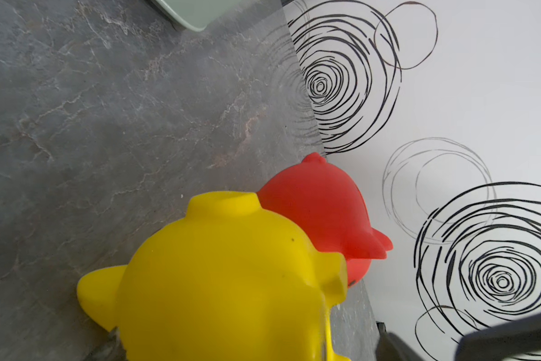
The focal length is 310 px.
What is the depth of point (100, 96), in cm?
18.4
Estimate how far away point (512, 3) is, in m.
0.541
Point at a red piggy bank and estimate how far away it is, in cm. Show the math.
Pixel: (311, 193)
Endpoints: (283, 171), (380, 258)
Span in the image = sqrt((380 - 283)^2 + (258 - 171)^2) = 130 px
Real span ≈ 10.2 cm
Distance = focal length * real span / span in the image = 310 * 10.2 / 130 = 24.3 cm
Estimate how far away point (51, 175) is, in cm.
14.6
